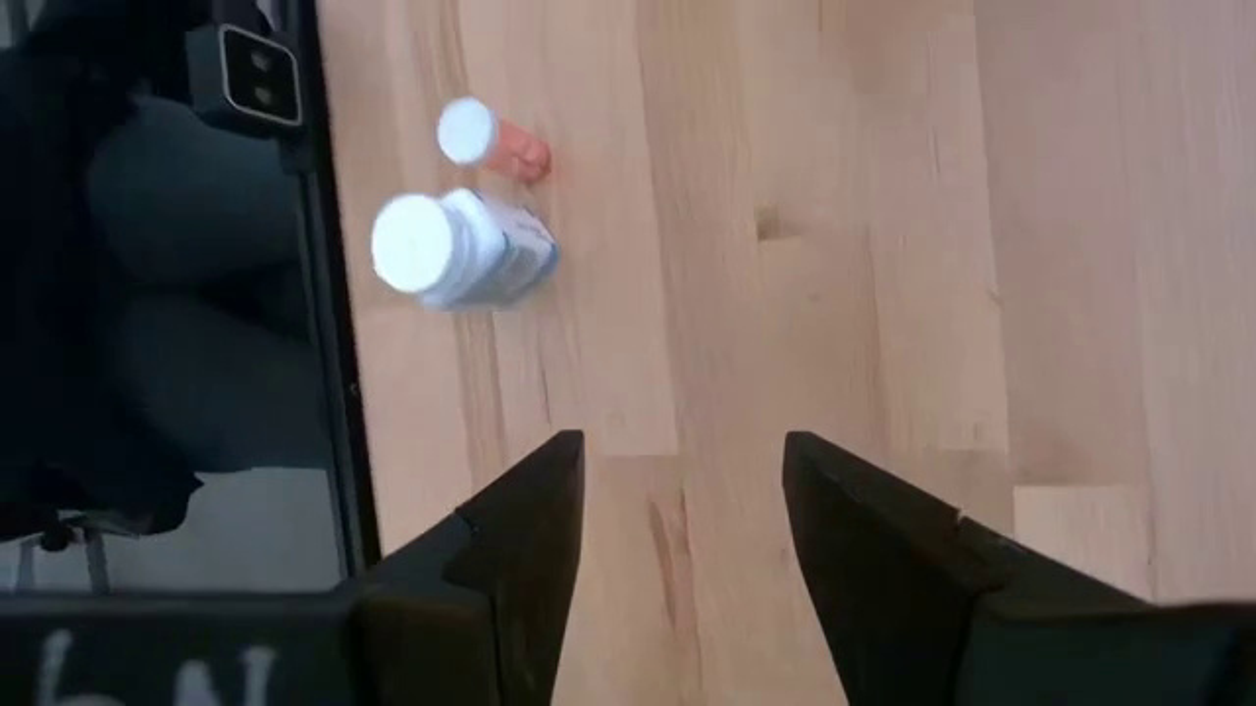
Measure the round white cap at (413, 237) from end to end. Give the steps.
Physical size ~ 3.8 cm
Opposite edges: (405, 290), (421, 195)
Size in the image = sqrt((421 - 405)**2 + (290 - 195)**2) = 96 px
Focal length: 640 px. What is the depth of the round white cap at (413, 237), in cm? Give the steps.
Distance from the camera = focal length * physical size / size in the image = 640 * 3.8 / 96 = 25.3 cm
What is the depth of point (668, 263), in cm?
30.5
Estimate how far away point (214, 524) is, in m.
1.336
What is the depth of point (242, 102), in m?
0.318
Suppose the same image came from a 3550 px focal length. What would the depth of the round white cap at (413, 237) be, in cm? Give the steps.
Distance from the camera = focal length * physical size / size in the image = 3550 * 3.8 / 96 = 140.5 cm
